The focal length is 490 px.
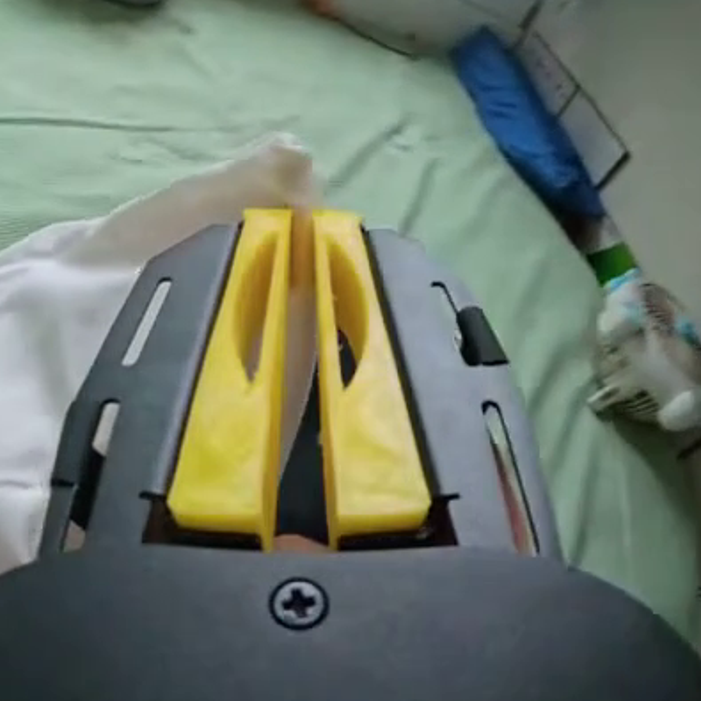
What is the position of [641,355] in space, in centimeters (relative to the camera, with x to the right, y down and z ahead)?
(48.2, 2.9, 75.8)

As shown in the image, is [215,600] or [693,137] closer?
[215,600]

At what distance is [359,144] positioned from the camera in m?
1.00

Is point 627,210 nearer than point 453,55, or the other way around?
point 627,210

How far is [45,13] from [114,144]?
532 millimetres

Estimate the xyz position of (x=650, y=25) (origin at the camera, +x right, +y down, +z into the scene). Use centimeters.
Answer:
(86.5, -83.6, 103.0)

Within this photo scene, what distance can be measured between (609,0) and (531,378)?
49.14 inches

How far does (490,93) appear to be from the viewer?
1.35 metres

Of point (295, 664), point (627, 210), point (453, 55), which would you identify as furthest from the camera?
point (453, 55)

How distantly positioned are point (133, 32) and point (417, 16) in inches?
40.80

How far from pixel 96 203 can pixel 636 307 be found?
34.96 inches

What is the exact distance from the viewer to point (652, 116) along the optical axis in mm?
1060

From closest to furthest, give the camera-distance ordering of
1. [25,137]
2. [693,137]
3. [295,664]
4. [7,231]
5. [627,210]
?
[295,664] < [7,231] < [25,137] < [693,137] < [627,210]

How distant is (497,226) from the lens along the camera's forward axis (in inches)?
40.88

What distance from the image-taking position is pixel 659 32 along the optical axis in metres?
1.01

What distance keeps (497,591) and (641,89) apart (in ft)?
4.81

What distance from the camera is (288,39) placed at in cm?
117.5

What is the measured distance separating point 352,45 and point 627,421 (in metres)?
1.26

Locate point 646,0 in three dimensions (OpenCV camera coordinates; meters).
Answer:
(0.882, -0.926, 1.028)

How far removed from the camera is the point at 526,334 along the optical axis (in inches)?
34.45

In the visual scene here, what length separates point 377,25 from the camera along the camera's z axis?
1.47m

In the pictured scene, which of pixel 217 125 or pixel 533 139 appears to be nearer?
pixel 217 125

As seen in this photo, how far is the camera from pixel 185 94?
877 millimetres
